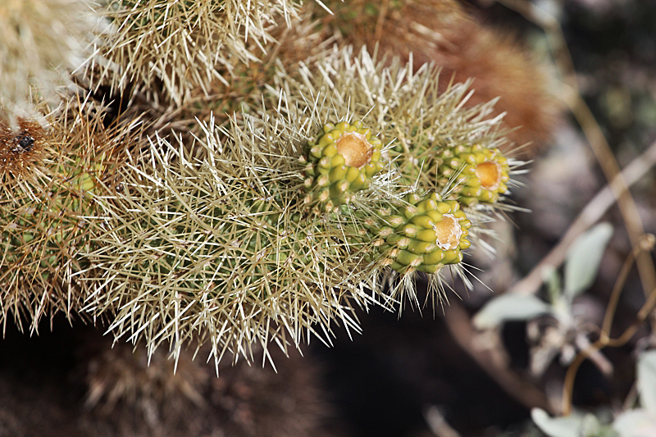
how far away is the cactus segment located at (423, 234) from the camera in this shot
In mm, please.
181 mm

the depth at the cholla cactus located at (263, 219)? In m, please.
0.196 m

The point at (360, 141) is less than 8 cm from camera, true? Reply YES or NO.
NO

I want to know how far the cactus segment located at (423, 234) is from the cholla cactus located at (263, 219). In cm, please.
4.7 cm

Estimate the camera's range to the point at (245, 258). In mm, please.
198 mm

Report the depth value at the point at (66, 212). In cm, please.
20.2 cm

